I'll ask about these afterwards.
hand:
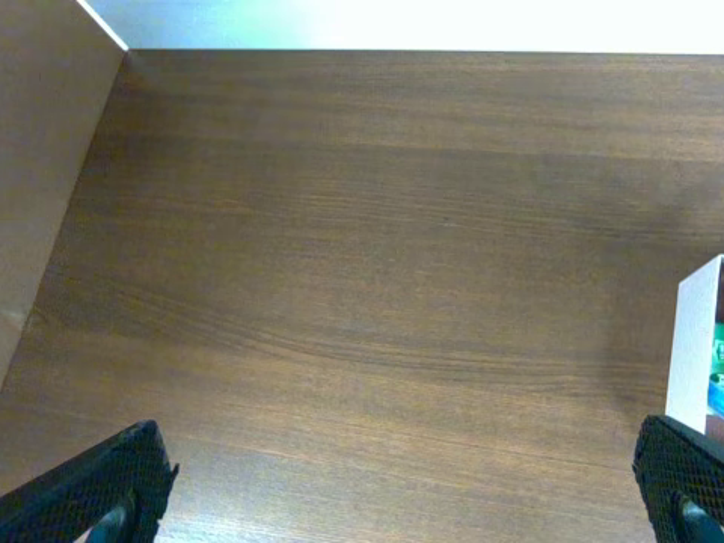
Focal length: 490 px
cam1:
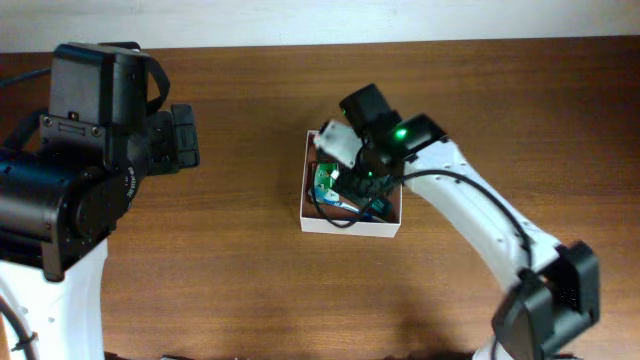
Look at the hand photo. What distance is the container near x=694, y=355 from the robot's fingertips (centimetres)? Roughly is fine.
42
